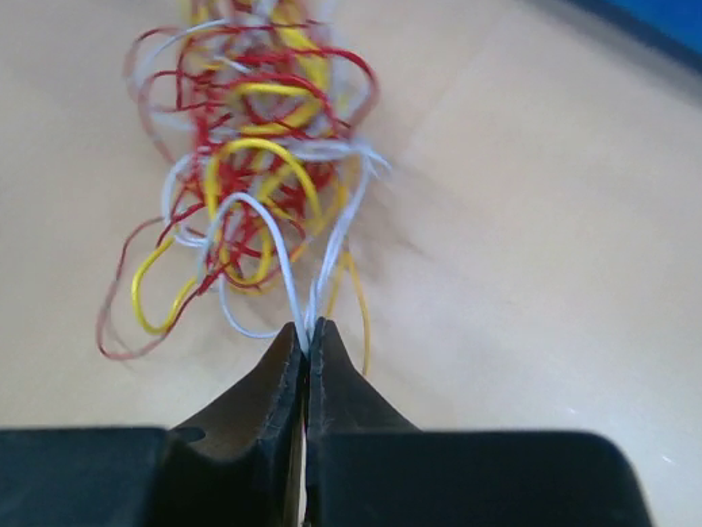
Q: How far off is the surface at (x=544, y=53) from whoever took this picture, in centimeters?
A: 25.8 cm
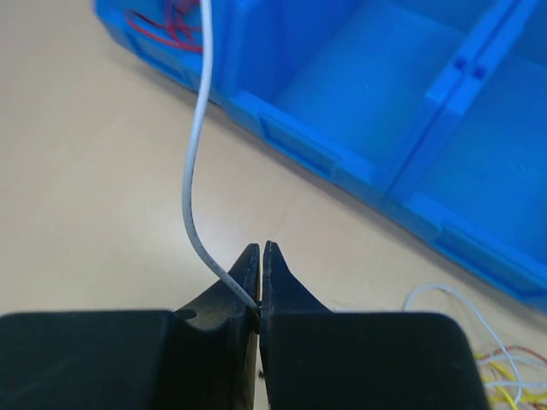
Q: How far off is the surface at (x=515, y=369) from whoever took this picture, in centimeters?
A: 22.7 cm
